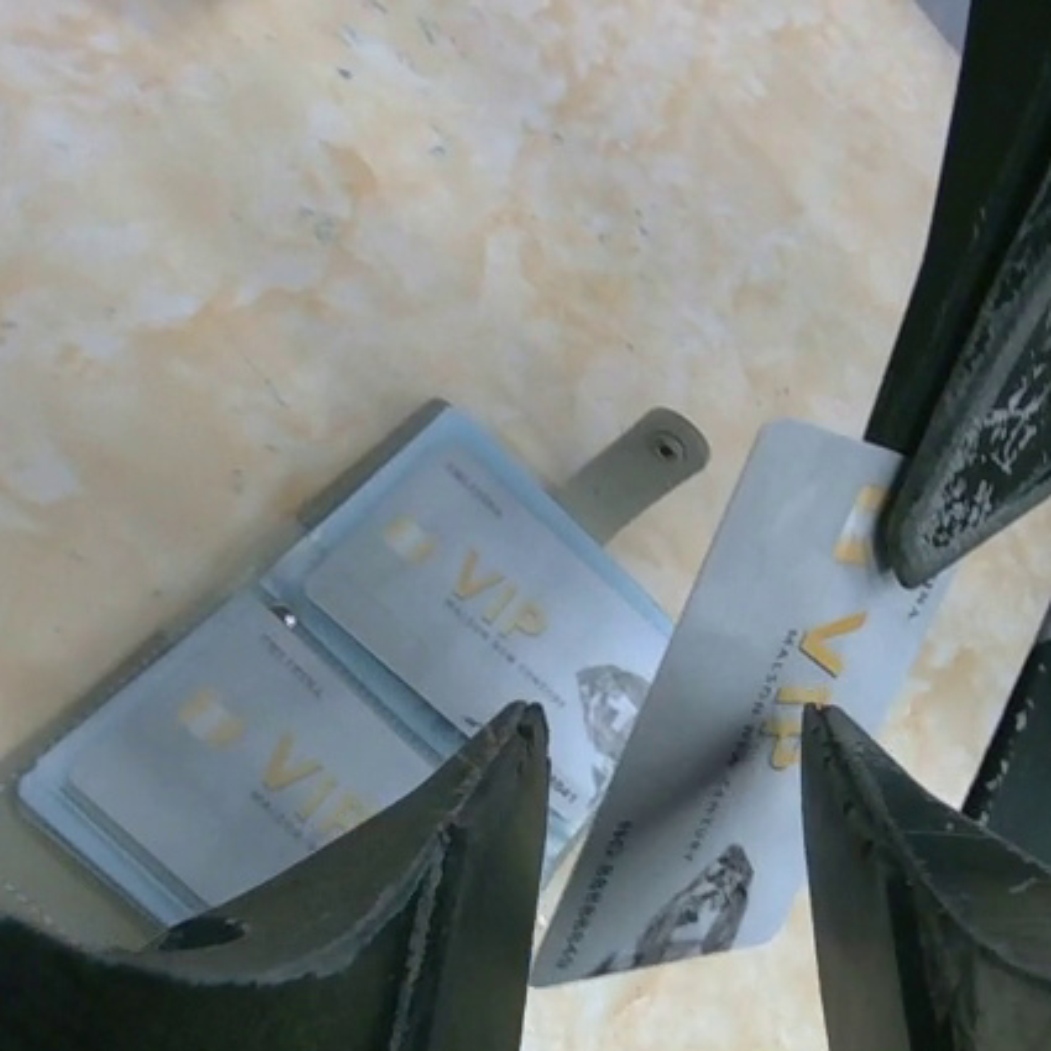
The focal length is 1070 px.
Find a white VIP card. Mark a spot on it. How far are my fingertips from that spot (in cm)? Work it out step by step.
Where the fingertips would meet: at (670, 733), depth ≈ 14.9 cm
White VIP card: at (802, 624), depth ≈ 14.7 cm
Ahead = object depth - fingertip depth = 14.7 - 14.9 = -0.2 cm
Right of the fingertips ≈ 1.8 cm
Down from the fingertips ≈ -1.5 cm
Total distance = √(ahead² + right² + down²) = √((-0.2)² + 1.8² + (-1.5)²) = 2.4 cm
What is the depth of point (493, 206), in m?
0.34
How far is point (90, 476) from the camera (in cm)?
23.3
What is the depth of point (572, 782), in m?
0.26
